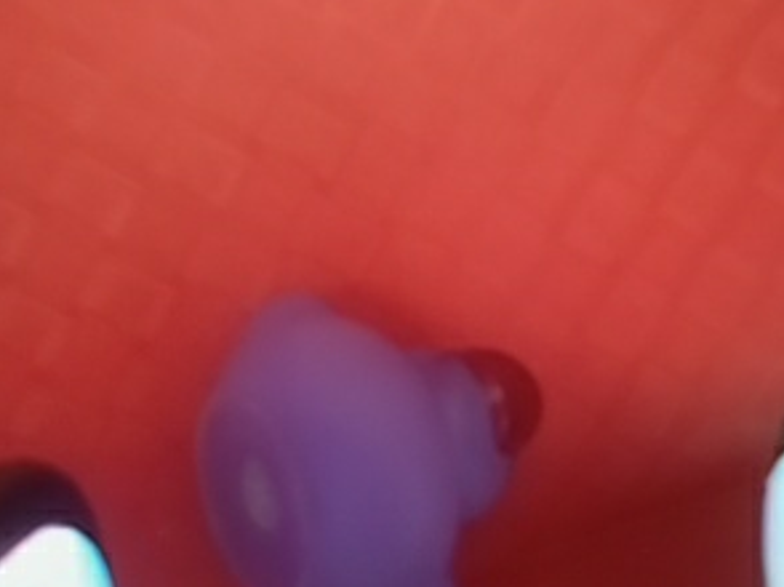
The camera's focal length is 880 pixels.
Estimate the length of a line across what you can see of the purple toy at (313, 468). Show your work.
Actual size ~ 2.7 cm
Endpoints: (200, 431), (473, 522)
Size in the image = sqrt((473 - 200)**2 + (522 - 431)**2) = 288 px
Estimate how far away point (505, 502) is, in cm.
10.0
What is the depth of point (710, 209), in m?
0.10
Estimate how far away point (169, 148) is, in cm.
9.1
